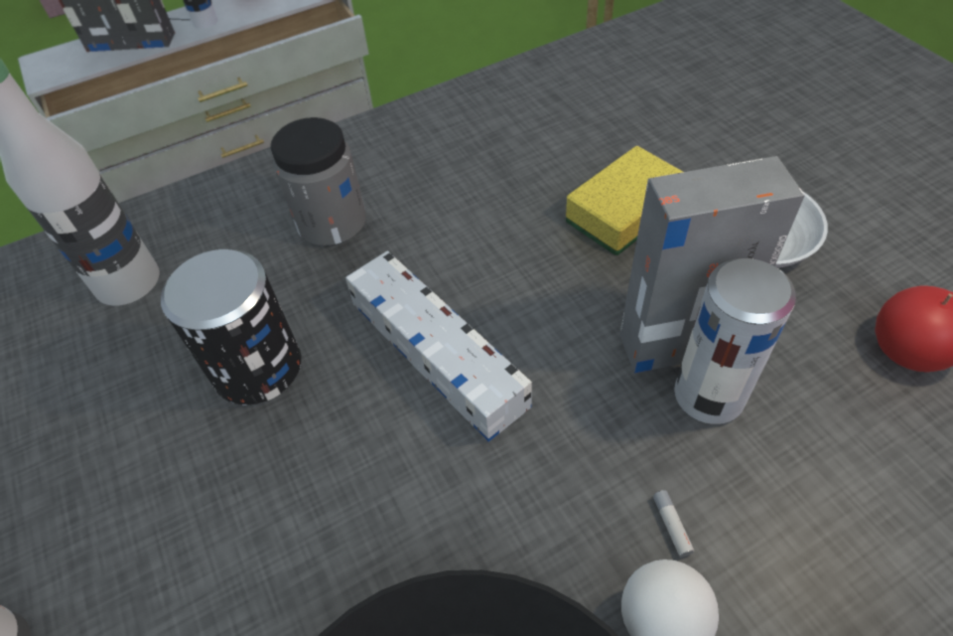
1. Check: the spot at x=32, y=248 nearer than 50 centimetres to camera?
no
2. Check: the can @ x=232, y=325 nearer than 100 centimetres to camera?
yes
3. Check: the ball @ x=669, y=601 nearer than 20 centimetres to camera?
no
4. Check: the spot at x=210, y=320 nearer than 110 centimetres to camera?
yes
5. Check: the box @ x=696, y=243 nearer than 58 centimetres to camera?
yes
